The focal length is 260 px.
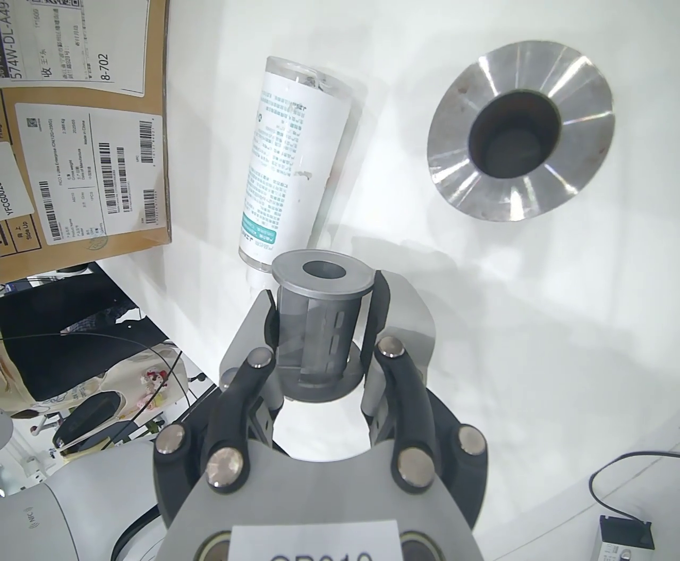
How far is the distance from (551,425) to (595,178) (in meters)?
0.110

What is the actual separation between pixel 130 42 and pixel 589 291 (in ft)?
1.007

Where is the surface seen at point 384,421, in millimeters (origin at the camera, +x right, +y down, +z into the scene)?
(16, 42, 76)

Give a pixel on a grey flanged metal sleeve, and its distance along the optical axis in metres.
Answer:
[319,341], 0.106 metres

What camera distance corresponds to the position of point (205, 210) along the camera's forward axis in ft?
0.725

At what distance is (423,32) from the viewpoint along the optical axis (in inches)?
3.71

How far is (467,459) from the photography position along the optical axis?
0.200 feet

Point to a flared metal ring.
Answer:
(519, 160)

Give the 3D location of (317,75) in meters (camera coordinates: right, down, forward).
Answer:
(-0.005, -0.077, 0.094)

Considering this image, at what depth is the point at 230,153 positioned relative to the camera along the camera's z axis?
0.180m

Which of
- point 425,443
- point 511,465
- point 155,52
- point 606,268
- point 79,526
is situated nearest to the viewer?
point 425,443

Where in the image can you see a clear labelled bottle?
[294, 171]

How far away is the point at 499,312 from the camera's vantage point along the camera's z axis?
0.373 feet

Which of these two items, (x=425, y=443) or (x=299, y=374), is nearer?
(x=425, y=443)

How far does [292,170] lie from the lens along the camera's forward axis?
0.367 ft

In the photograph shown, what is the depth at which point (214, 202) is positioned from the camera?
210 millimetres

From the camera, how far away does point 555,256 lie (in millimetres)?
95

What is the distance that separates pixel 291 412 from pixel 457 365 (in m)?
0.172

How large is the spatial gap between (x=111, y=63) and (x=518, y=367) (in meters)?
0.312

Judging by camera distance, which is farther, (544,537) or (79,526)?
(79,526)
